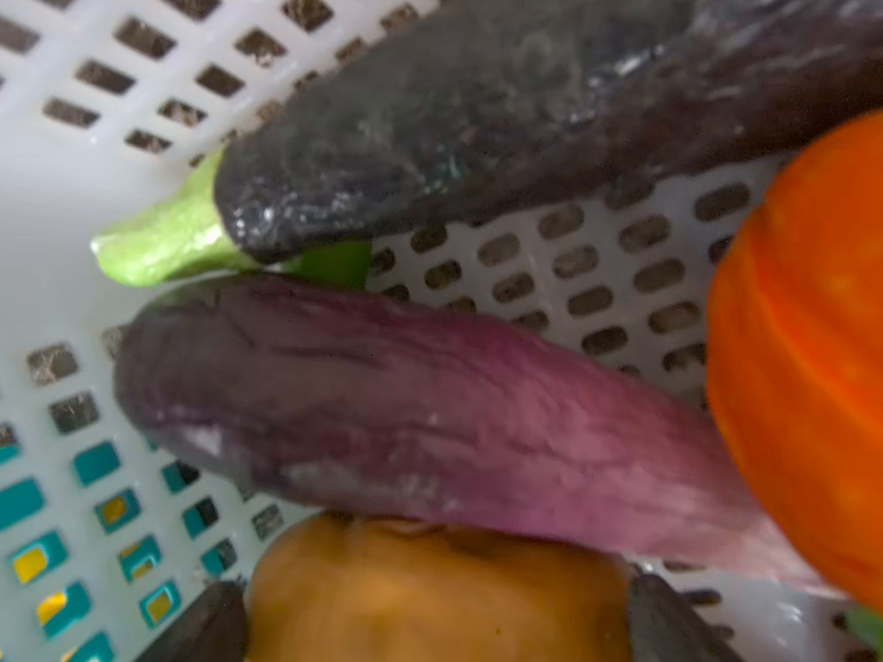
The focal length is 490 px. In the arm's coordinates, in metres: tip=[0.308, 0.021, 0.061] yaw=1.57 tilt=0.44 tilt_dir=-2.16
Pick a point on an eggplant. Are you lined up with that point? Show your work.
Eggplant: pixel (459, 394)
Where the gripper would land: (431, 604)
Gap right in the image: about 0.004 m
Gap up in the image: about 0.039 m
Image right, in the arm's axes = (cos(yaw), sin(yaw)) = (cos(1.57), sin(1.57)) = (0.001, 1.000)
Image up, in the arm's axes = (-sin(yaw), cos(yaw)) = (-1.000, 0.001)
Move = gap right * image right + gap up * image up = 0.004 * (0.001, 1.000) + 0.039 * (-1.000, 0.001) = (-0.039, 0.004) m
Goal = tip + move = (0.308, 0.021) + (-0.039, 0.004) = (0.269, 0.025) m
Distance to move = sqrt((-0.039)^2 + 0.004^2) = 0.039 m
Lined up (within 0.02 m)? 0.039 >= 0.02, so no
